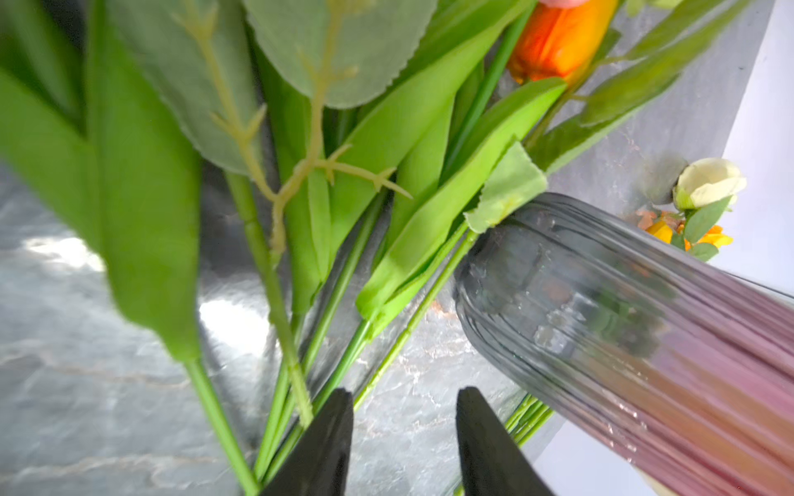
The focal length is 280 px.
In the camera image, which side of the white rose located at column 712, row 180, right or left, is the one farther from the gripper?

right

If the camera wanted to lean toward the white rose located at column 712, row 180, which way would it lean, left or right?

right

